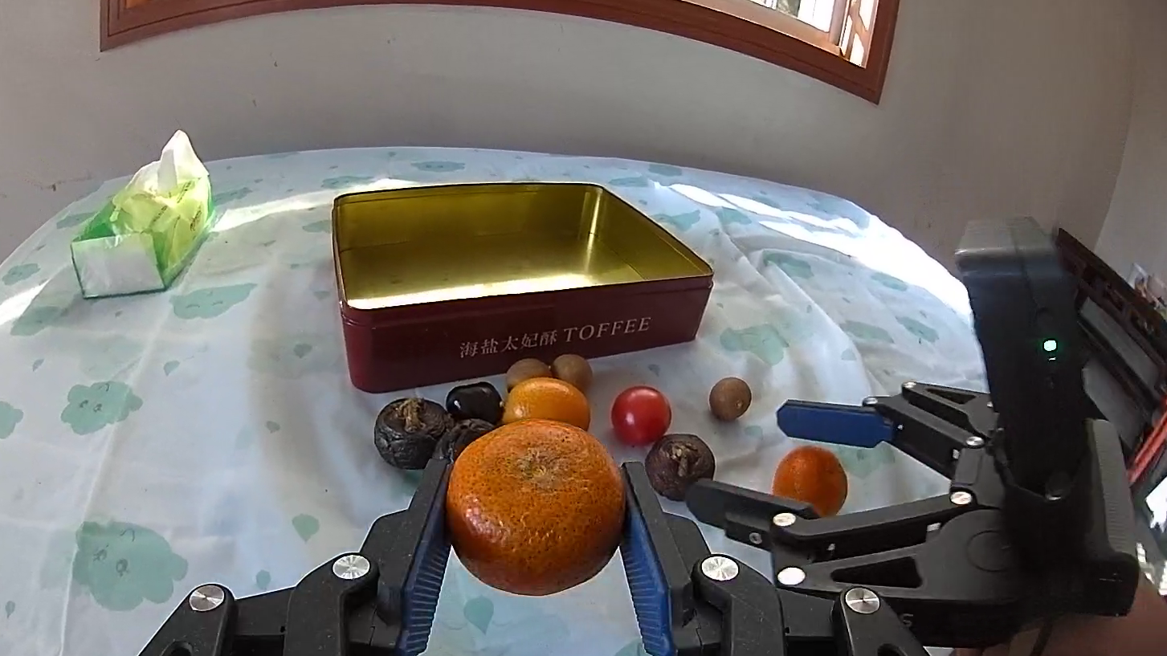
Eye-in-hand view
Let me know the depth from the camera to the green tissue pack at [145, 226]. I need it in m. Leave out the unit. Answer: 0.285
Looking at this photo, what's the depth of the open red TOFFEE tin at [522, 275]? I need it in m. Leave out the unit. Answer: 0.378
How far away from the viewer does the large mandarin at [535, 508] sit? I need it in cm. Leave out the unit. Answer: 9.4
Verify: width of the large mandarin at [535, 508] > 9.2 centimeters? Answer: No
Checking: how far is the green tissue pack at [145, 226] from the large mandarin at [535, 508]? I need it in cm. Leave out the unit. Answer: 37.6
